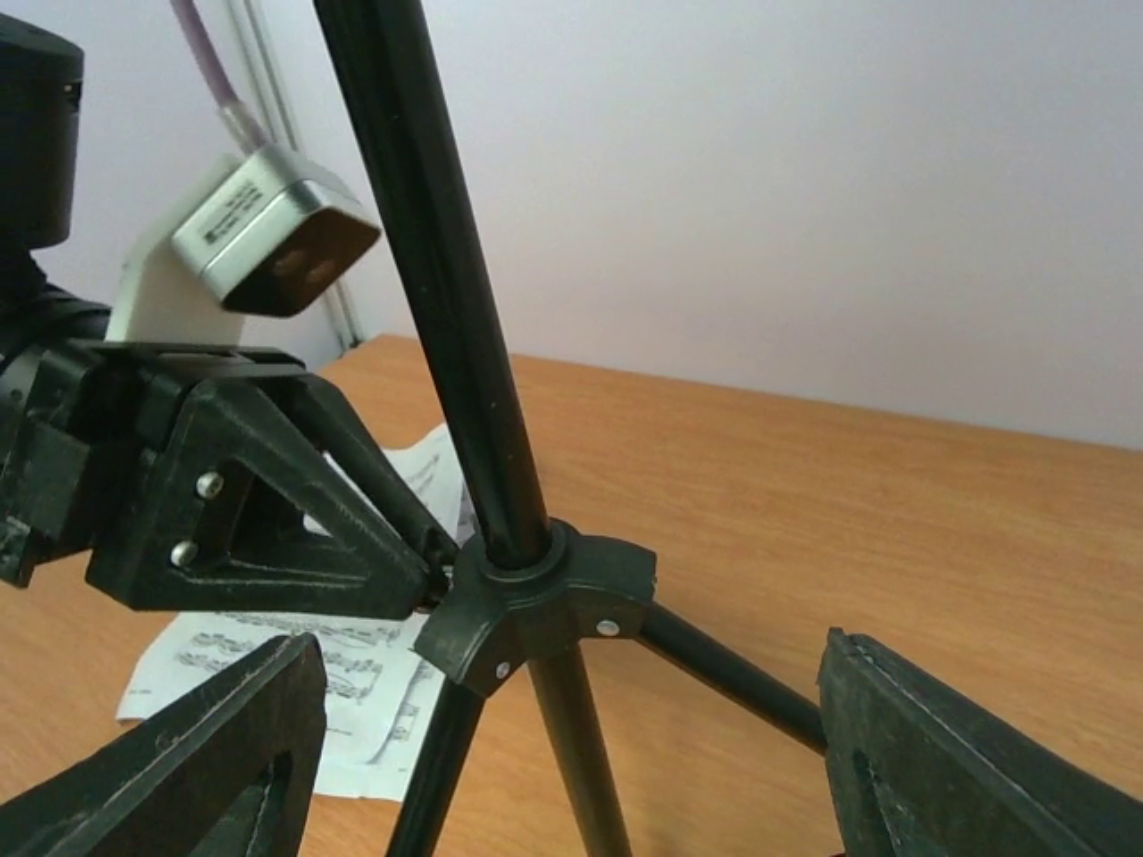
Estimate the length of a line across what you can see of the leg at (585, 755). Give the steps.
True size ≈ 1.6 cm
Edge pixels: (557, 763), (603, 751)
Size in pixels = √((603 - 557)² + (763 - 751)²) = 48 px
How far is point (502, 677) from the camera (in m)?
0.182
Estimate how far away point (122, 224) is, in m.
0.753
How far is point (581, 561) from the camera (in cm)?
18.8
